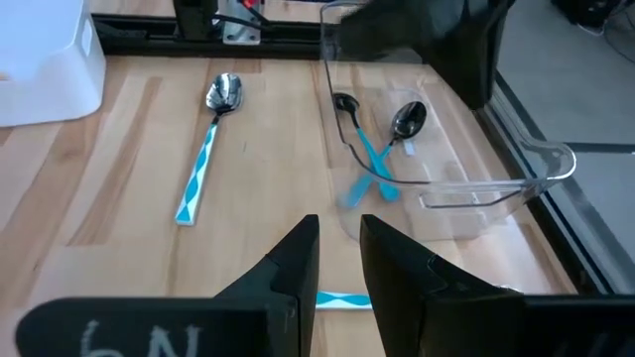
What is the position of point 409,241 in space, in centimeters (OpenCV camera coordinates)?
(2.5, 1.7, 8.5)

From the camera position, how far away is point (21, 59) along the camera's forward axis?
0.291 meters

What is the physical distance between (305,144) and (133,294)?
0.704 ft

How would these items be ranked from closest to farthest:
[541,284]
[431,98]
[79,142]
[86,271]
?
1. [86,271]
2. [541,284]
3. [79,142]
4. [431,98]

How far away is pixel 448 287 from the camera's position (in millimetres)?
62

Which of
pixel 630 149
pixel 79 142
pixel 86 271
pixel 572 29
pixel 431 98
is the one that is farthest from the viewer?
pixel 572 29

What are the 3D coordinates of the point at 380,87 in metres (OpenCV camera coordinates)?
(0.089, -0.120, 0.442)

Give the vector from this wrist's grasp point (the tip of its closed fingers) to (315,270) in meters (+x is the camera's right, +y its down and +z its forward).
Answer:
(-0.011, 0.004, -0.034)

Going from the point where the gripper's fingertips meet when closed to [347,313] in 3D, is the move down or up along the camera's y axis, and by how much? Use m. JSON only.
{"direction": "down", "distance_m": 0.090}

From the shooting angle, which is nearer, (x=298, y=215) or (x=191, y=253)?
(x=191, y=253)

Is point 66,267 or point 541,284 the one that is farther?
point 541,284

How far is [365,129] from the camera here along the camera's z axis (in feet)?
1.271

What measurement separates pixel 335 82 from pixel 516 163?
0.241 metres

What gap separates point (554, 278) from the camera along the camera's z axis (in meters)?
0.288

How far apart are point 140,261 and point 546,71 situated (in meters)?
2.654

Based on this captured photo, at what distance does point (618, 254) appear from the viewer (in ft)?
4.273

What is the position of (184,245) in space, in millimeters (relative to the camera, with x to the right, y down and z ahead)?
(-112, 60, 275)

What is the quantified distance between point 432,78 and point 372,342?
37.1cm

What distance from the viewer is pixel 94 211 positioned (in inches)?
11.28

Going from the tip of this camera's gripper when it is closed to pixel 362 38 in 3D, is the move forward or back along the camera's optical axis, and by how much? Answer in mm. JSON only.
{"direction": "forward", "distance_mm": 45}

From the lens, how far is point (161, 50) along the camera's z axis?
0.434m

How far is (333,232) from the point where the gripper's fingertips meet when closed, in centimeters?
19.1

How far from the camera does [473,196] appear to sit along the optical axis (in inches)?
9.12

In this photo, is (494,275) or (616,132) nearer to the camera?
(494,275)

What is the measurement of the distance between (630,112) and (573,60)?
21.73 inches

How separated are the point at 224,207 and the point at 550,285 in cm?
30.1

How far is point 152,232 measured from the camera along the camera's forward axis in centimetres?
27.9
